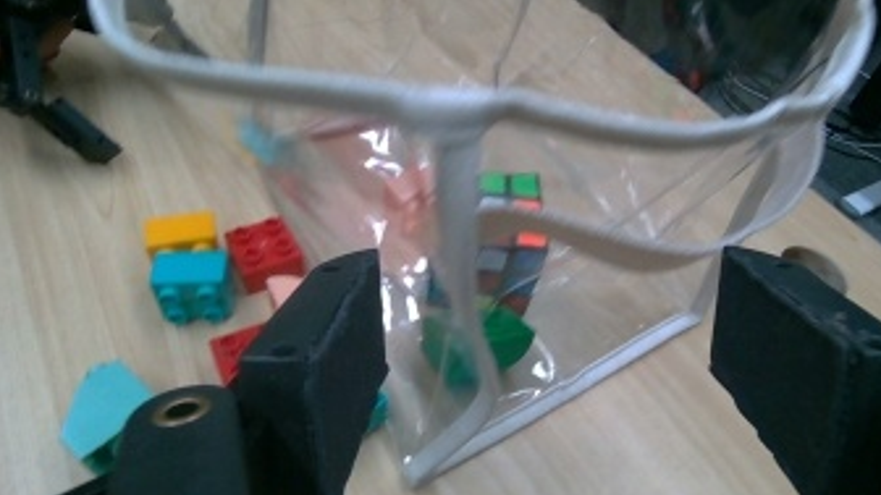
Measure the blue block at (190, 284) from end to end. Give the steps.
Actual size ≈ 3.5 cm
Edges: (189, 251), (192, 319)
Size in pixels = √((192 − 189)² + (319 − 251)²) = 68 px
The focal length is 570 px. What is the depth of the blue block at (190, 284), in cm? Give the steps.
Depth = focal length × actual size ÷ size in pixels = 570 × 3.5 ÷ 68 = 29.3 cm
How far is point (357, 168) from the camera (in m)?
0.38
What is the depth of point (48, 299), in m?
0.28
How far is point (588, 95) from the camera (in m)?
0.50
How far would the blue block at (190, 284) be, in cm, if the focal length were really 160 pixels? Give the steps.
Depth = focal length × actual size ÷ size in pixels = 160 × 3.5 ÷ 68 = 8.2 cm
